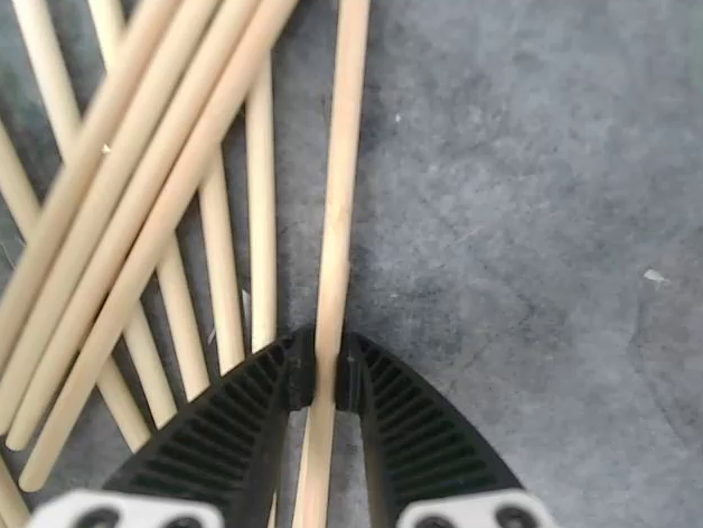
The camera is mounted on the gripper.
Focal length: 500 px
So how far away from us is the spot at pixel (177, 434) in this picture? Reply in plain English. The spot at pixel (177, 434) appears at a camera distance of 9 centimeters.
I want to know how far the spot at pixel (67, 280) is from the camera. Reply in plain English. The z-distance from the camera to the spot at pixel (67, 280) is 11 centimeters.
What is the Euclidean distance between the spot at pixel (409, 202) and the spot at pixel (518, 95)? Reply in plain English. The real-world distance between the spot at pixel (409, 202) and the spot at pixel (518, 95) is approximately 3 centimeters.
Which object has the greater depth, the spot at pixel (518, 95) or the spot at pixel (317, 516)? Reply in plain English. When the spot at pixel (518, 95) and the spot at pixel (317, 516) are compared by camera distance, the farther is the spot at pixel (317, 516).
What depth would a depth sensor at the camera report for the spot at pixel (17, 313)? Reply in plain English. The spot at pixel (17, 313) is at a depth of 11 centimeters.
Could you check if the spot at pixel (409, 202) is closer to the camera than 18 centimeters? Answer yes or no. yes
